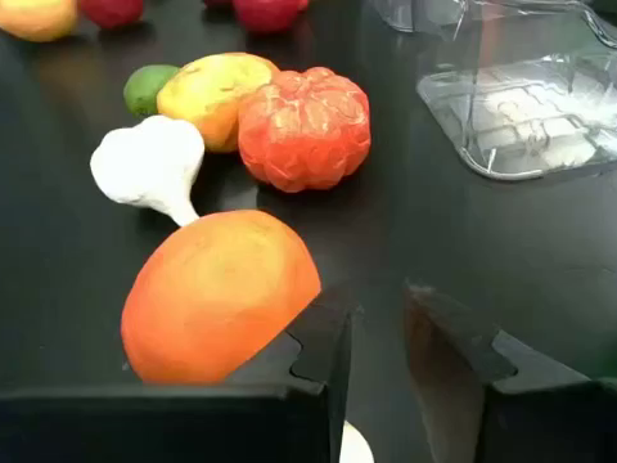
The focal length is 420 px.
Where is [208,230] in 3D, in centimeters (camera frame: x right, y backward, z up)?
(-3.5, -15.3, 0.0)

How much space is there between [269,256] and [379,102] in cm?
21.2

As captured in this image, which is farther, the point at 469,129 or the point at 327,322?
the point at 469,129

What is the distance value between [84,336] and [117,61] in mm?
325

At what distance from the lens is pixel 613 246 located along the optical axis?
198mm

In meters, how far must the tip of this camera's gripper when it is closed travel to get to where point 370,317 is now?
0.087

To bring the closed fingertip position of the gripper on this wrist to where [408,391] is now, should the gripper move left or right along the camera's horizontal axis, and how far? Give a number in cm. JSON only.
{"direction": "right", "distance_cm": 2.0}

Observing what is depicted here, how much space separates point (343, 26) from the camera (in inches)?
16.79

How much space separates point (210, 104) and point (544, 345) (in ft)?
0.745

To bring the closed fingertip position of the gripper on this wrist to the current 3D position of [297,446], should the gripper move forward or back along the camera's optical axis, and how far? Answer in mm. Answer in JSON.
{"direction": "back", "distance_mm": 66}

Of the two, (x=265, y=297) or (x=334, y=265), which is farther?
(x=334, y=265)

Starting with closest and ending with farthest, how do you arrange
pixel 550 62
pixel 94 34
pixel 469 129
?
pixel 469 129
pixel 550 62
pixel 94 34

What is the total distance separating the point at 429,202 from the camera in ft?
0.774

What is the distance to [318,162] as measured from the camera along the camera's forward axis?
23.8 centimetres

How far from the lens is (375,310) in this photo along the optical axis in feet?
0.637

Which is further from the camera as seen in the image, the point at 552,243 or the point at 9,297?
the point at 9,297

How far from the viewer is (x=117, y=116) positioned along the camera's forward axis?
0.350 metres

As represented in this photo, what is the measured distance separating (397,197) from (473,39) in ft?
0.725

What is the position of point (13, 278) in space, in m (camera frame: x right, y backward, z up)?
(-0.156, -0.236, -0.025)

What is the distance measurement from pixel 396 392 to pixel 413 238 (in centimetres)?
8.3

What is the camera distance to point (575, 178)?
0.233 metres

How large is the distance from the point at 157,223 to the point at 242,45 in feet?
0.846

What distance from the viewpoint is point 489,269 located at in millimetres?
200

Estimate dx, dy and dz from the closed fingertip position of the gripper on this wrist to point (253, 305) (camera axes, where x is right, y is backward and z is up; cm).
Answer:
(-3.7, -2.5, -0.4)

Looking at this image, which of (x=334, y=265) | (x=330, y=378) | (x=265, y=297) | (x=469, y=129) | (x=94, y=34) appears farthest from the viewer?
(x=94, y=34)

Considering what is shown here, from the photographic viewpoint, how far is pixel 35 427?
0.126 feet

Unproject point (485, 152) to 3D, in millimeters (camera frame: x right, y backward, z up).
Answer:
(113, -258, 50)
